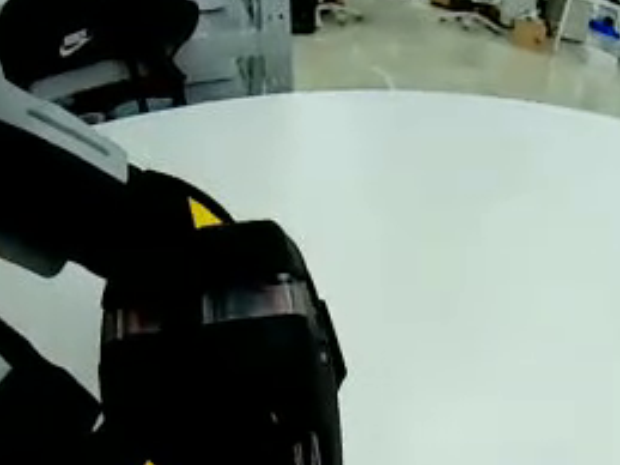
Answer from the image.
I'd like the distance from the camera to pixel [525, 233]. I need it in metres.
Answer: 0.249
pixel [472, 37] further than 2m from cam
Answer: Yes.
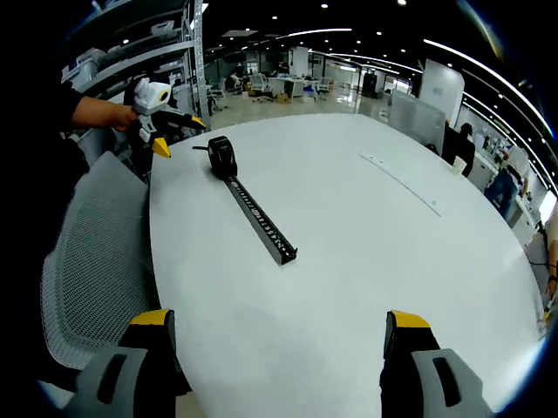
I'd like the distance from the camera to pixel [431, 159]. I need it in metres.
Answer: 0.498
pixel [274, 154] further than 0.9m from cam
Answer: No.
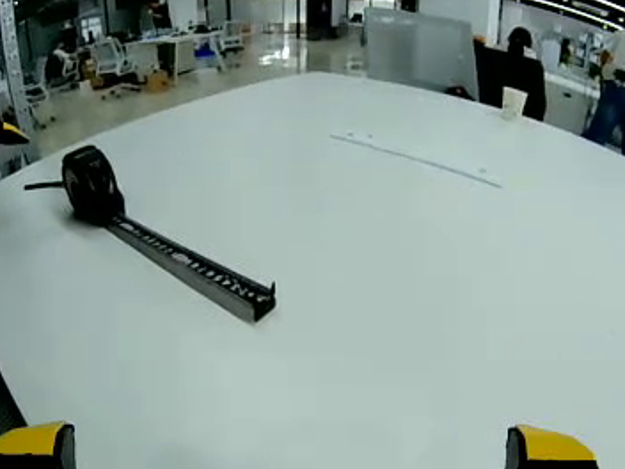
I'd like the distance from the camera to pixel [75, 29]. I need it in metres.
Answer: 4.359
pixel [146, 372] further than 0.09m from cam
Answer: Yes.
